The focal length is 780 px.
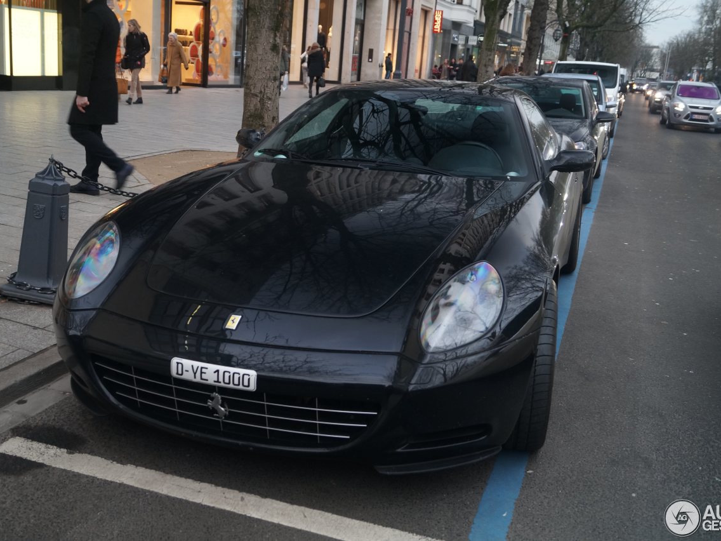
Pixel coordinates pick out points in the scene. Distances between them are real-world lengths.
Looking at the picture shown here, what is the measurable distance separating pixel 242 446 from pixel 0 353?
179cm

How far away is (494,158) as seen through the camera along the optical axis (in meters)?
4.24

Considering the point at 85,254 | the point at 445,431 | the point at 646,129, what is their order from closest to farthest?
the point at 445,431 < the point at 85,254 < the point at 646,129

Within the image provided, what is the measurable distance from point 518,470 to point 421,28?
153 ft

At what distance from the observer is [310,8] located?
3210 cm

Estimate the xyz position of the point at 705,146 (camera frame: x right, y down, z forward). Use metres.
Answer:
(9.11, -3.28, 20.82)

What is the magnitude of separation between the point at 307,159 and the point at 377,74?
118 feet

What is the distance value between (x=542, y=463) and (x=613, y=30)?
49482 millimetres

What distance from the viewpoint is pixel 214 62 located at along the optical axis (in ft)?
85.5

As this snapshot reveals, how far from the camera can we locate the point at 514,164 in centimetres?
422

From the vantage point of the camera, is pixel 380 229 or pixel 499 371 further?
pixel 380 229

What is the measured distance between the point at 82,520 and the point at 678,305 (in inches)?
187

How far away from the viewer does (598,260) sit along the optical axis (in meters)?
7.38

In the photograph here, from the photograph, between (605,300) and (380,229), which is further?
(605,300)

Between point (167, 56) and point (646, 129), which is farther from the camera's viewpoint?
point (646, 129)

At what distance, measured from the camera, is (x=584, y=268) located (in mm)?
6980

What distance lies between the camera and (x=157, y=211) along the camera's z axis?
3533mm

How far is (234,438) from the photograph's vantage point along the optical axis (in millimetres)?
2848

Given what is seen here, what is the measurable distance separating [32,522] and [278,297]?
116cm

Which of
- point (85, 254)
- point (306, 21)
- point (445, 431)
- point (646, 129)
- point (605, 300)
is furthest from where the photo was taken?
point (306, 21)

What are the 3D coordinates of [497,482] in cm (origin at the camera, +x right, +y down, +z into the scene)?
(56, 86, 321)

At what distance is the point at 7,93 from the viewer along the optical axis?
16.9 m

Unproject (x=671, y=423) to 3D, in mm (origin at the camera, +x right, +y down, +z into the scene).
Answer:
(1519, 748, 3846)
